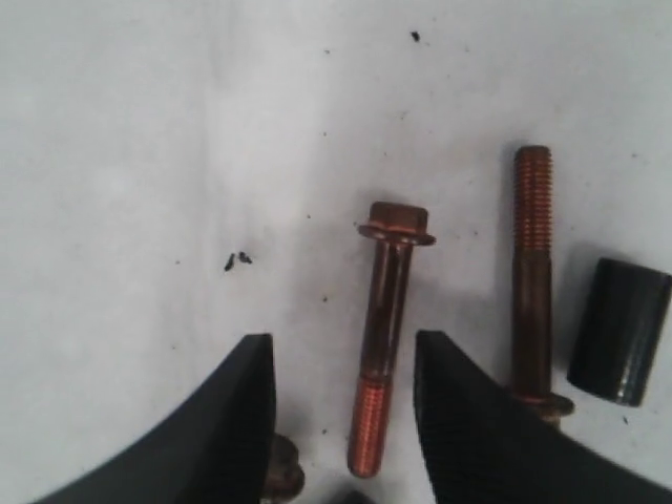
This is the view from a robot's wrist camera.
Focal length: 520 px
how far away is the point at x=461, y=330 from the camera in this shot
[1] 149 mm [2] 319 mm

[1]

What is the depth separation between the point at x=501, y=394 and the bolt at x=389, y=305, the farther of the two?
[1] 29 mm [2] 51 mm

[2]

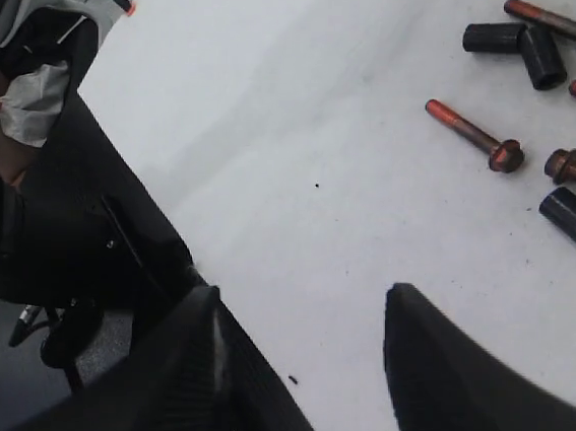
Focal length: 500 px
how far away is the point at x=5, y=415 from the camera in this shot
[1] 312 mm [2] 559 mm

[2]

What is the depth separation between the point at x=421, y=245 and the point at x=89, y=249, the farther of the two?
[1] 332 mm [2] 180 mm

[2]

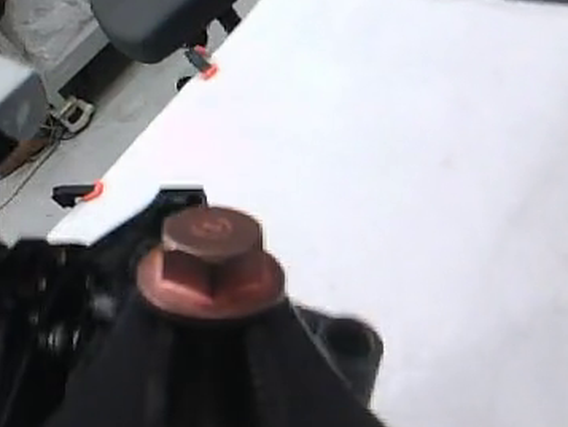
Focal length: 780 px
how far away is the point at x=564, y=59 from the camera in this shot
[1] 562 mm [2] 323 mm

[1]

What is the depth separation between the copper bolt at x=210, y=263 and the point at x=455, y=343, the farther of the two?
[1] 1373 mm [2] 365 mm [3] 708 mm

[2]

